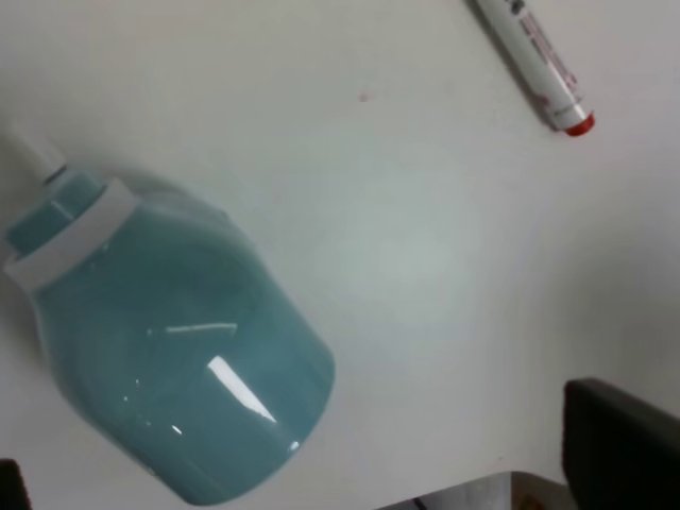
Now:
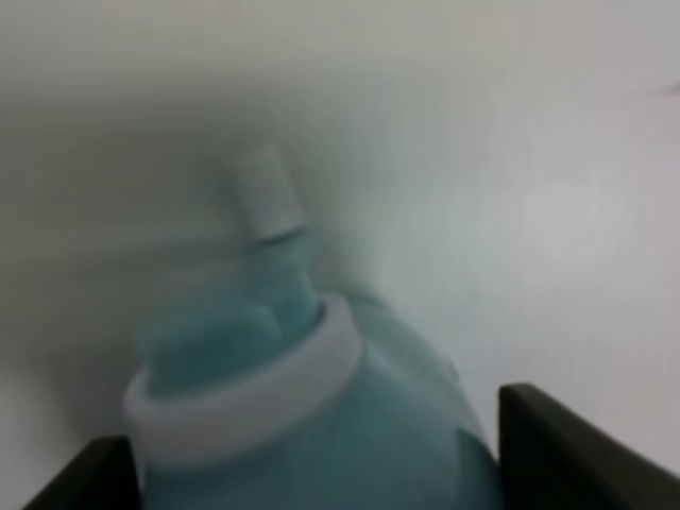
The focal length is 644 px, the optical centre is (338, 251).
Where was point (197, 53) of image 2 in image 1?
[82, 34]
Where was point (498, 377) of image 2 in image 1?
[309, 260]
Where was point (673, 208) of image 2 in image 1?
[408, 139]
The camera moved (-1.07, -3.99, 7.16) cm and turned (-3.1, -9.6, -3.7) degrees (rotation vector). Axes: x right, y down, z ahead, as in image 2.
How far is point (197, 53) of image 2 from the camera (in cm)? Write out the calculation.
Match in image 1: (82, 34)
Lens distortion: small
With the camera's turn undone = (82, 34) rotated by (3.1, 9.6, 3.7) degrees = (211, -6)
Parallax in y = -6 - 53 = -59 px
Pixels from centre = -6 - 251 = -257 px
Depth = (focal length * move down - pixels from centre * move ahead) / parallax = (644 * (-3.99) - (-257) * 7.16) / (-59) = (-2569.56 - (-1840.12)) / (-59) = -729.44 / (-59) = 12.4 cm
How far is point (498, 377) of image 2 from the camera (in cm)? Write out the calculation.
Match in image 1: (309, 260)
Lens distortion: small
With the camera's turn undone = (309, 260) rotated by (3.1, 9.6, 3.7) degrees = (418, 227)
Parallax in y = 227 - 377 = -150 px
Pixels from centre = 227 - 251 = -24 px
Depth = (focal length * move down - pixels from centre * move ahead) / parallax = (644 * (-3.99) - (-24) * 7.16) / (-150) = (-2569.56 - (-171.84)) / (-150) = -2397.72 / (-150) = 16.0 cm
